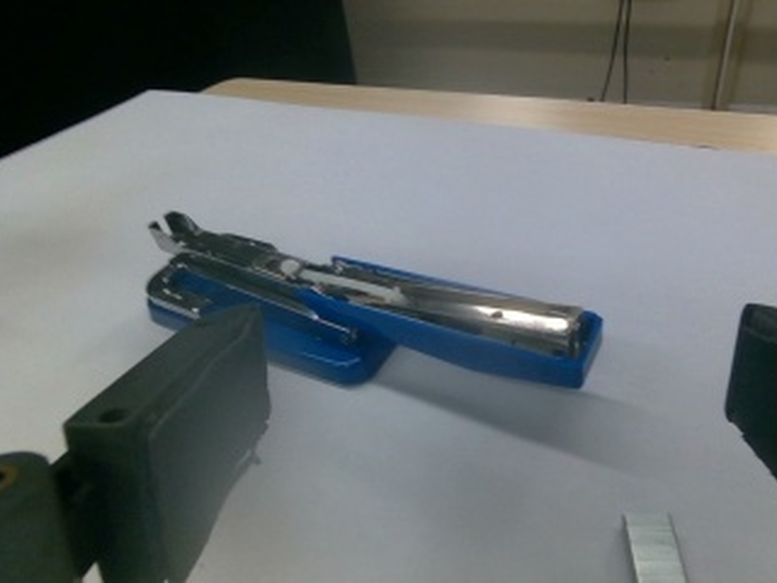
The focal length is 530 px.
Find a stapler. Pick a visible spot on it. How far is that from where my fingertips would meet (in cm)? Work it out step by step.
Where the fingertips would meet: at (489, 331), depth ≈ 11.2 cm
Stapler: at (370, 312), depth ≈ 19.1 cm
Ahead = object depth − fingertip depth = 19.1 − 11.2 = 7.9 cm
Right of the fingertips ≈ -3.7 cm
Down from the fingertips ≈ -0.1 cm
Total distance = √(ahead² + right² + down²) = √(7.9² + (-3.7)² + (-0.1)²) = 8.7 cm
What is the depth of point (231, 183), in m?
0.360
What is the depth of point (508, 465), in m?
0.170
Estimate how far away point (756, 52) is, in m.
1.185
